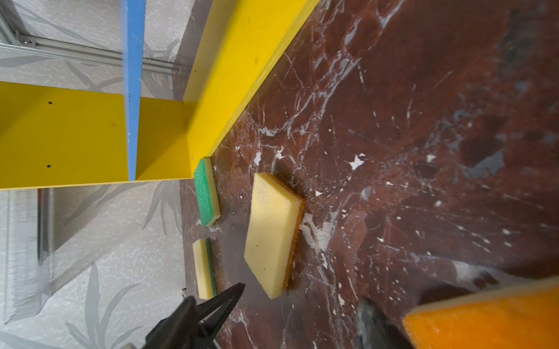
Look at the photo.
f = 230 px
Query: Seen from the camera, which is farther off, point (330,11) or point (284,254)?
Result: Point (284,254)
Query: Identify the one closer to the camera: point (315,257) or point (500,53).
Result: Point (500,53)
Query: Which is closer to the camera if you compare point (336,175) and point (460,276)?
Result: Point (460,276)
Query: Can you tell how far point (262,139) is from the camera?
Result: Approximately 0.300 metres
